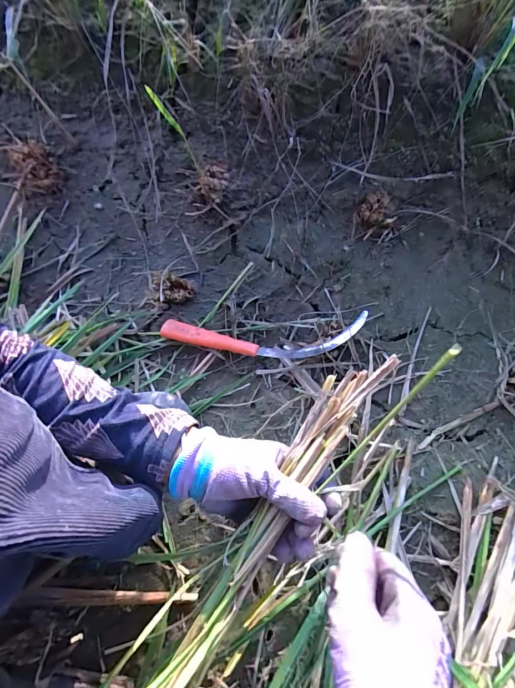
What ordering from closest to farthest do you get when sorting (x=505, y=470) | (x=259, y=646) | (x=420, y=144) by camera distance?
(x=259, y=646) → (x=505, y=470) → (x=420, y=144)

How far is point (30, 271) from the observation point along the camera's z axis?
1.807ft

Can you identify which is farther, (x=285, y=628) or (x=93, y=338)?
(x=93, y=338)

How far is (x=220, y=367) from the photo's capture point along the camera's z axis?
507 millimetres

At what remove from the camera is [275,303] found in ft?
1.70

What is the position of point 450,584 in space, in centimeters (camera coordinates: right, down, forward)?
(22.1, 27.5, 39.8)

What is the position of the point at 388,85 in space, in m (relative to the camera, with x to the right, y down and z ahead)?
(0.175, -0.345, 0.461)

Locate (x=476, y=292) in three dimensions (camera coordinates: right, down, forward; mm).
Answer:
(315, -75, 496)

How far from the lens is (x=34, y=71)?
515 mm

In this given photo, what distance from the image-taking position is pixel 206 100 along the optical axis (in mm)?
503

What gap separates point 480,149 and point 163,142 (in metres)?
0.45

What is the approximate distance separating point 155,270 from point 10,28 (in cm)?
33.9

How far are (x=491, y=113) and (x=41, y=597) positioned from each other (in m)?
0.81

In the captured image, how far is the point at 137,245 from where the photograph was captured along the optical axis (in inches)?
21.48

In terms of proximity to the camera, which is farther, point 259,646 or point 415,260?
point 415,260

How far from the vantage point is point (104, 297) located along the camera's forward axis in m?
0.54

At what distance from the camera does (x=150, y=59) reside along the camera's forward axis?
1.633 feet

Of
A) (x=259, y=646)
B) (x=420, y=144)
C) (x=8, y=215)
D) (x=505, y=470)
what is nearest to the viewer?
(x=259, y=646)

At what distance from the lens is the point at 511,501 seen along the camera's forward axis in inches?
15.59

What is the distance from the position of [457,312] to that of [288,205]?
0.948ft

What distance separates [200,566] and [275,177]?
51.3cm

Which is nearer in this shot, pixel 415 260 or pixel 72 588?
pixel 72 588

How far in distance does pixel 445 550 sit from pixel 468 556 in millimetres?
24
